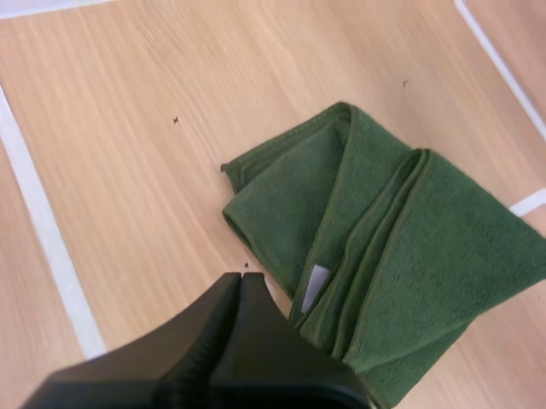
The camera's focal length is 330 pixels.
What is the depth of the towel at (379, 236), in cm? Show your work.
Physical size ≈ 19.6 cm
Edges: (289, 131), (462, 333)
Size in pixels = √((462 - 289)² + (333 - 131)²) = 266 px
Depth = focal length × physical size / size in pixels = 330 × 19.6 / 266 = 24.3 cm
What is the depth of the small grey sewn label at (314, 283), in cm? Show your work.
Physical size ≈ 3.3 cm
Edges: (301, 310), (323, 267)
Size in pixels = √((323 - 301)² + (310 - 267)²) = 48 px
Depth = focal length × physical size / size in pixels = 330 × 3.3 / 48 = 22.7 cm
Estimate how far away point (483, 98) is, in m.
0.335
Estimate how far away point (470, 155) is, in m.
0.310
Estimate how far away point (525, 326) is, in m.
0.275
